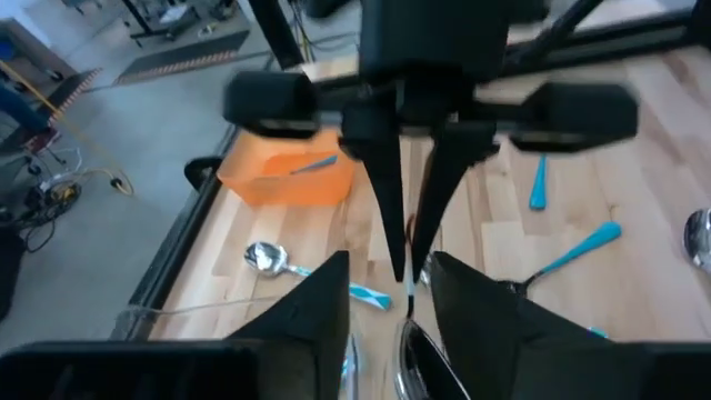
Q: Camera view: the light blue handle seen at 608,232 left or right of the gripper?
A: Right, that's it.
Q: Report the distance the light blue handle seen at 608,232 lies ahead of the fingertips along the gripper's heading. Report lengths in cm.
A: 23.5 cm ahead.
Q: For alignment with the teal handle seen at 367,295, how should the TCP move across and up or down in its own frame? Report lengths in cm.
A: You'd move 0.2 cm left and 17.2 cm down.
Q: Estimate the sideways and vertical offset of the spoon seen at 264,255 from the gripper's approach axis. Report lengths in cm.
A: You'd move 13.1 cm left and 16.3 cm down.
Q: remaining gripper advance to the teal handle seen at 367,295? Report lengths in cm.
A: 23.8 cm along the approach axis.
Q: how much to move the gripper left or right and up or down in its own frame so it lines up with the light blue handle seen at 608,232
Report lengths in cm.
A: You'd move 24.3 cm right and 9.7 cm down.
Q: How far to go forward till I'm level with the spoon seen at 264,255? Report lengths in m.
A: Around 0.311 m to go.
